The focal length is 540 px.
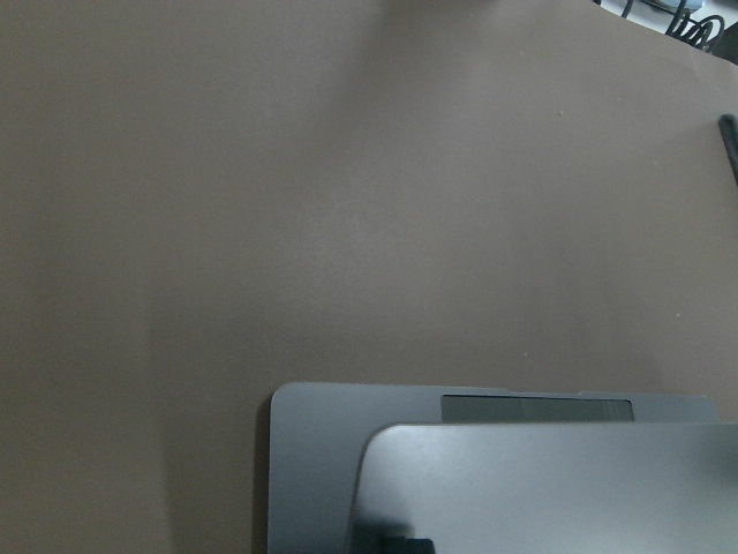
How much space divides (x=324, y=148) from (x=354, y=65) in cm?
6.2

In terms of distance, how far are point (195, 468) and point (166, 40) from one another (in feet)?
0.651

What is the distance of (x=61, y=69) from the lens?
233 mm

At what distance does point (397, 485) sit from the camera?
0.609 ft

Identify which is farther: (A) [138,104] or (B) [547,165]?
(B) [547,165]

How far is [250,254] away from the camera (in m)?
0.249

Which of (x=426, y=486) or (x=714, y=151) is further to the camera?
(x=714, y=151)

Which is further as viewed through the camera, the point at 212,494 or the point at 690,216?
the point at 690,216

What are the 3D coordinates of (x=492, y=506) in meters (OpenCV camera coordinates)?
(0.045, 0.082, 0.195)

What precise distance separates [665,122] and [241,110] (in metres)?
0.366

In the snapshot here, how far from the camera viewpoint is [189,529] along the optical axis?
206mm

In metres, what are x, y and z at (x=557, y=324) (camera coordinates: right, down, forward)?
(0.114, 0.027, 0.326)

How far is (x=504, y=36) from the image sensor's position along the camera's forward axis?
1.254ft

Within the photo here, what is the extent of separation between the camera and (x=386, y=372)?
264 millimetres

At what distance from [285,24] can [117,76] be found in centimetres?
9.9

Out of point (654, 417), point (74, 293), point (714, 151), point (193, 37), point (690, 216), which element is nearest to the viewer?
point (74, 293)

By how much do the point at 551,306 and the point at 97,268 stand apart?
0.249m

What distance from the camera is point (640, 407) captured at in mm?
326

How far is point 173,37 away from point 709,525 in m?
0.333

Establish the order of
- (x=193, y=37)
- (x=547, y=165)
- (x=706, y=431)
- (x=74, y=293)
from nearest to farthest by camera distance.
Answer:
1. (x=74, y=293)
2. (x=706, y=431)
3. (x=193, y=37)
4. (x=547, y=165)

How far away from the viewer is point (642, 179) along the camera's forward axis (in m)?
0.411

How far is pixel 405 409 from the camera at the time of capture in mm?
253

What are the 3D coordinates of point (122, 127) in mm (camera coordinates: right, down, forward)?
(-110, -68, 238)
